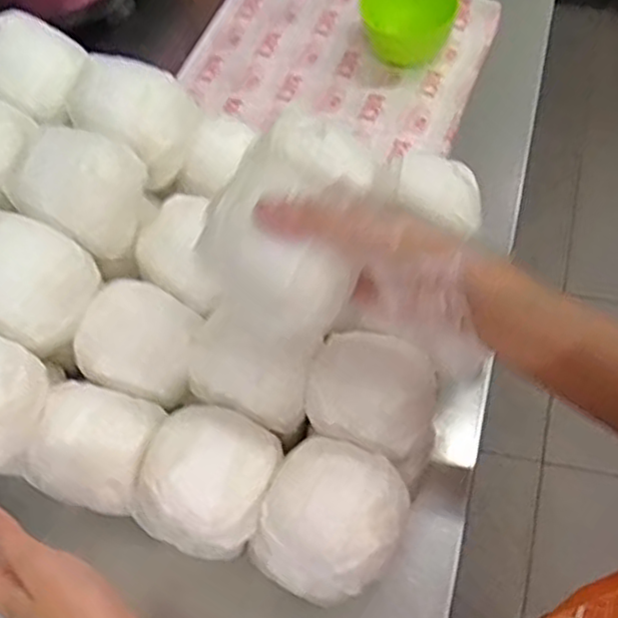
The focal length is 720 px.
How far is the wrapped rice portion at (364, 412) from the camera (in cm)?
47.3
